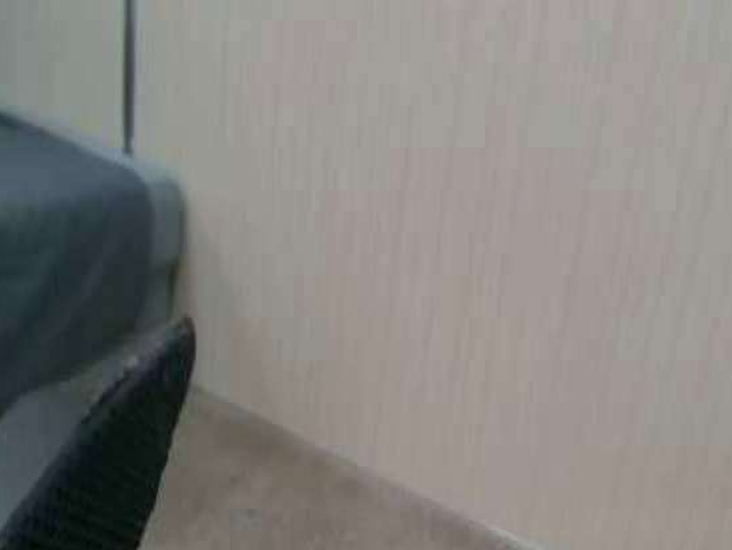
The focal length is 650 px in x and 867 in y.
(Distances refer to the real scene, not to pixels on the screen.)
Operator: What distance separates the spot at [23, 17] from the spot at [261, 352]?
Robot: about 62.5 centimeters
Operator: Which is farther away in this picture, the spot at [581, 533] or the spot at [49, 20]?
Robot: the spot at [49, 20]
Operator: Estimate the camera's range to the spot at [261, 352].
Robot: about 112.2 centimeters
